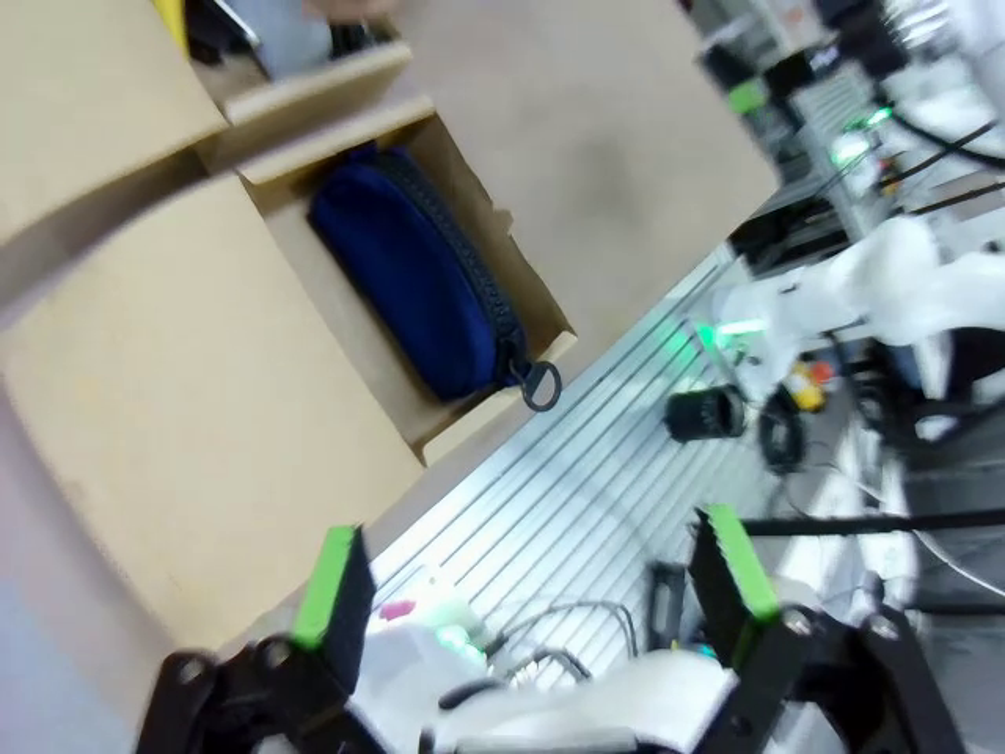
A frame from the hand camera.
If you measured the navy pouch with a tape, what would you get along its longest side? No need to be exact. 21cm
